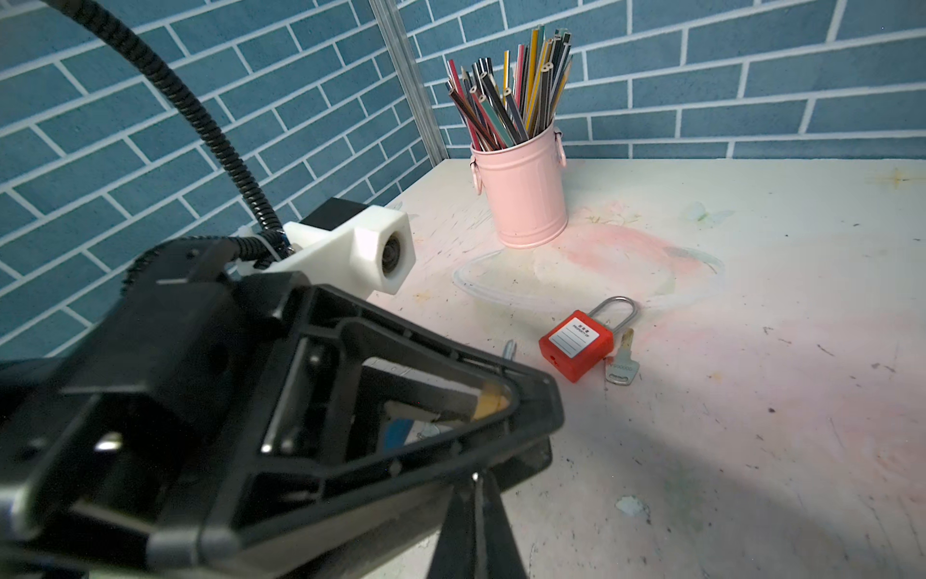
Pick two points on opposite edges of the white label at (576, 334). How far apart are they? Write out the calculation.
Actual size ≈ 2.9 cm
Opposite edges: (560, 349), (586, 326)
Size in pixels = sqrt((586 - 560)^2 + (349 - 326)^2) = 35 px
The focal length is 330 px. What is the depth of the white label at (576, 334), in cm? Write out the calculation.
Distance from the camera = focal length * actual size / size in pixels = 330 * 2.9 / 35 = 27.3 cm
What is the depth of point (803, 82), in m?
0.34
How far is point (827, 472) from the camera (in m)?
0.17
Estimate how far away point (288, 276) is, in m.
0.09
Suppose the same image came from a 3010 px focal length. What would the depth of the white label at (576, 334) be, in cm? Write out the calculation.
Distance from the camera = focal length * actual size / size in pixels = 3010 * 2.9 / 35 = 249.4 cm
